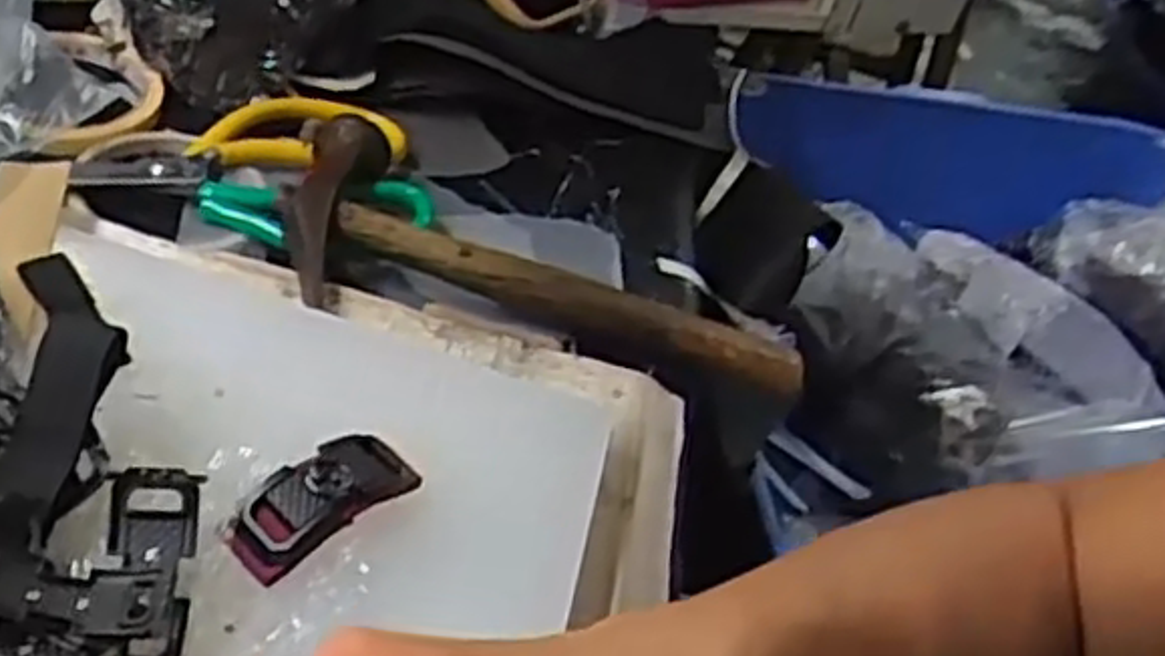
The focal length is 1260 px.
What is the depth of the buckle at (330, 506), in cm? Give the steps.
Edges: (234, 554), (393, 449)
Physical size across the line of sight ≈ 5.9 cm
Size in the image = √((393 - 234)² + (554 - 449)²) = 191 px
Depth = focal length · physical size / size in the image = 1260 · 5.9 / 191 = 38.9 cm
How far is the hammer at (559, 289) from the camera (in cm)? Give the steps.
Edges: (310, 139), (798, 398)
Physical size across the line of sight ≈ 23.9 cm
Size in the image = √((798 - 310)² + (398 - 139)²) = 552 px
Depth = focal length · physical size / size in the image = 1260 · 23.9 / 552 = 54.6 cm
